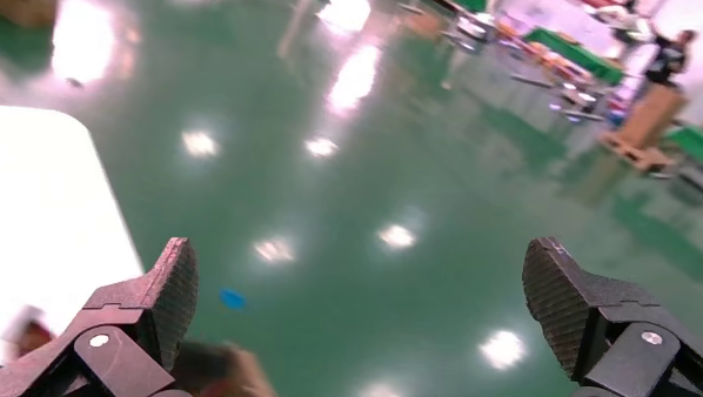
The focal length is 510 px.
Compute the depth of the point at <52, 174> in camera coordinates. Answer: Looks like 0.827 m.
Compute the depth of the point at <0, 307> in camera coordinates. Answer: Looks like 0.608 m.
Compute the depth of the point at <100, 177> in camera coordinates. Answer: Looks like 0.873 m.
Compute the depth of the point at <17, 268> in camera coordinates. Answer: Looks like 0.662 m.
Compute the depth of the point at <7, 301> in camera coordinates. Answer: Looks like 0.618 m.
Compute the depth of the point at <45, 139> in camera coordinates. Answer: Looks like 0.888 m.
